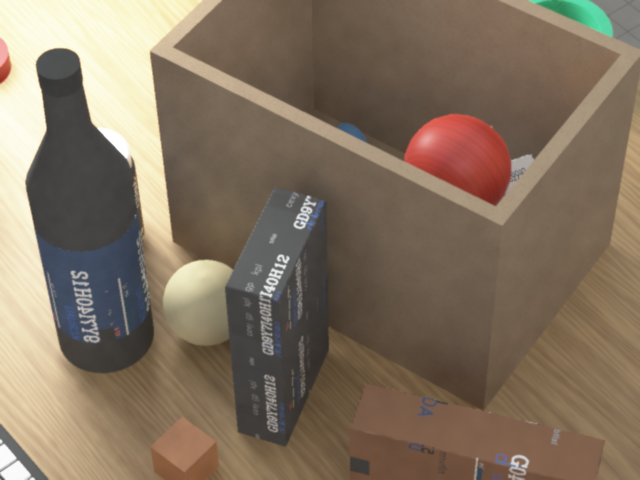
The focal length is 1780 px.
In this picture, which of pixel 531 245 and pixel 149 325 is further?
pixel 149 325

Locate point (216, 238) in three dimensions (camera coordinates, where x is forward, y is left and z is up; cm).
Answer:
(142.3, 8.3, 0.1)

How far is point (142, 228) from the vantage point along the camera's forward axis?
1.456 m

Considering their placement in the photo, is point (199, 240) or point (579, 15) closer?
point (199, 240)

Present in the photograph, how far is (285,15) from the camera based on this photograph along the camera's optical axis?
1.433 m

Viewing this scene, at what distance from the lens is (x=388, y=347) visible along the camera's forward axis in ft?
4.521

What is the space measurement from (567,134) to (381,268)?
0.173 metres

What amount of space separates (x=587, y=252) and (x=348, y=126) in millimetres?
231

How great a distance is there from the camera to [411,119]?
148.8 centimetres

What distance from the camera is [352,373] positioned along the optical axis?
138.2 centimetres

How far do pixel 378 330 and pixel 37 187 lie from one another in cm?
29.4

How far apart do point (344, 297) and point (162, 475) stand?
0.638ft

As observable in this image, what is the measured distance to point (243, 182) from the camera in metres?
1.343

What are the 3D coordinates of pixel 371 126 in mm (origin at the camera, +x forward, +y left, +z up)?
(1527, -44, 98)

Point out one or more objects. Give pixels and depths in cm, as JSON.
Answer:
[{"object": "block", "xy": [184, 453], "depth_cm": 129.6}, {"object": "ball", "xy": [198, 302], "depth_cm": 135.3}]

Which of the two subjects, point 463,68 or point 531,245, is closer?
point 531,245

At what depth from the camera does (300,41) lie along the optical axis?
1.477 meters

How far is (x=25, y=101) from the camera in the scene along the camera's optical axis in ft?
5.166
